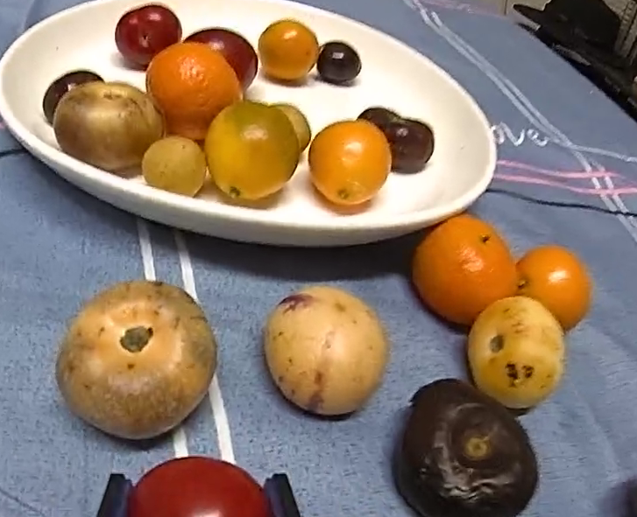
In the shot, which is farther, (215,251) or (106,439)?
(215,251)

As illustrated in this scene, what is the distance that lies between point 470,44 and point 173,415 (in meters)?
0.468

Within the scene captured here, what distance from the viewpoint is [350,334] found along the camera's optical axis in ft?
0.512

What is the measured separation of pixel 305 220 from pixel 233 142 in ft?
0.154

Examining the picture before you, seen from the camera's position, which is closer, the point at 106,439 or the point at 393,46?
the point at 106,439

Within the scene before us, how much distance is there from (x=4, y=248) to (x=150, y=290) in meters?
0.078

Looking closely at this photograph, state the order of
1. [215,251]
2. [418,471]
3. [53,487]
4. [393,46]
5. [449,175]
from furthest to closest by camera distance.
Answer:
[393,46] → [449,175] → [215,251] → [418,471] → [53,487]

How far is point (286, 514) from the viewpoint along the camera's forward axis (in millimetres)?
95

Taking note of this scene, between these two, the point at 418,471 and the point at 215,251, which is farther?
the point at 215,251

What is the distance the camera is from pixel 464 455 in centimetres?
14.2

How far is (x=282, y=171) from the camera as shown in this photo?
8.19 inches

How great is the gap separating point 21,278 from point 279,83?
7.86 inches

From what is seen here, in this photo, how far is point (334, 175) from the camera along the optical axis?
0.726ft

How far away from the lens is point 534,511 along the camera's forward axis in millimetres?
159

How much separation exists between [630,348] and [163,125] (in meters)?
0.240

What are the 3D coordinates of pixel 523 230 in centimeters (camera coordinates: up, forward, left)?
(1.8, 27.5, -11.0)

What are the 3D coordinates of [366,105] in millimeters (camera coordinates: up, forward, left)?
(94, 322, -32)

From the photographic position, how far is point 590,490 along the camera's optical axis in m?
0.171

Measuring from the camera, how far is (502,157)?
33.0 cm

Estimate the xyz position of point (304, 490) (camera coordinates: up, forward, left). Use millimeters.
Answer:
(-66, 145, 2)

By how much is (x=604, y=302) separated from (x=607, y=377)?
0.052 meters

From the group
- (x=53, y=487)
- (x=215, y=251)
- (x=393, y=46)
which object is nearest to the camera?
(x=53, y=487)

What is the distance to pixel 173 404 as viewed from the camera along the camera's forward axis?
0.131 m
